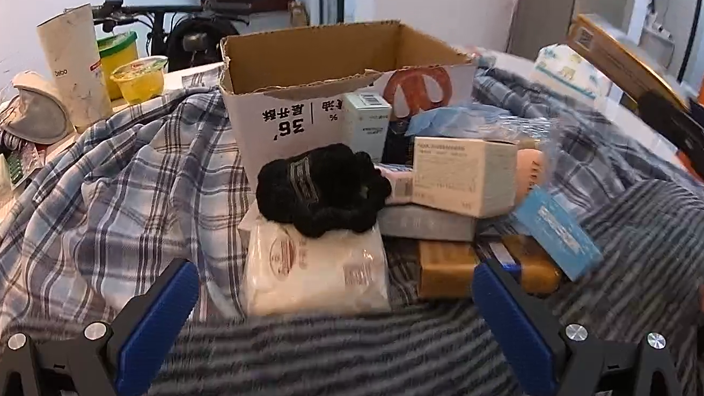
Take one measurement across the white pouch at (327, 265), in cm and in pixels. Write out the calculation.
True size ≈ 7.4 cm
Opposite edges: (246, 267), (386, 265)
Apparent size = √((386 − 246)² + (267 − 265)²) = 140 px
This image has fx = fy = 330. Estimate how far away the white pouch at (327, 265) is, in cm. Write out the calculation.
Depth = focal length × true size / apparent size = 330 × 7.4 / 140 = 17.4 cm
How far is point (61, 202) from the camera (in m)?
0.228
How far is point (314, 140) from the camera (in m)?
0.252
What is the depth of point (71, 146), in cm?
29.3
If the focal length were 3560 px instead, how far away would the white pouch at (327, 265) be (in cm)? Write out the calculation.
Depth = focal length × true size / apparent size = 3560 × 7.4 / 140 = 188.2 cm
